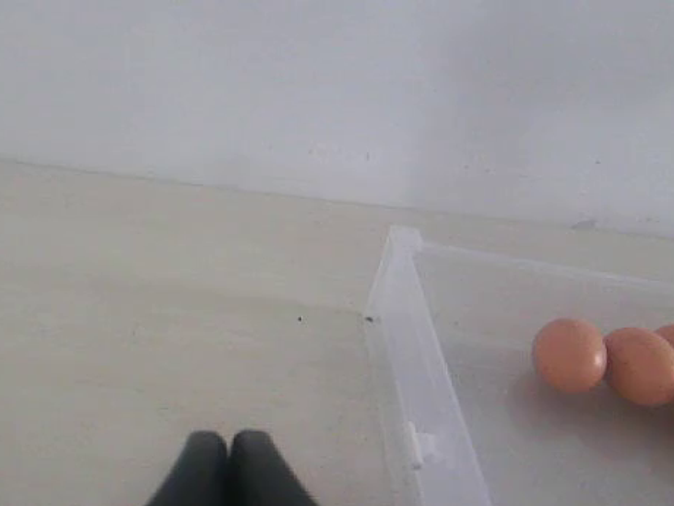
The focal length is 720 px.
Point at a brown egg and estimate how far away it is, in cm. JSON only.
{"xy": [645, 369], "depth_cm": 41.1}
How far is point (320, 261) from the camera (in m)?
0.567
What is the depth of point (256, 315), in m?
0.482
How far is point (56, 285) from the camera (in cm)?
48.8
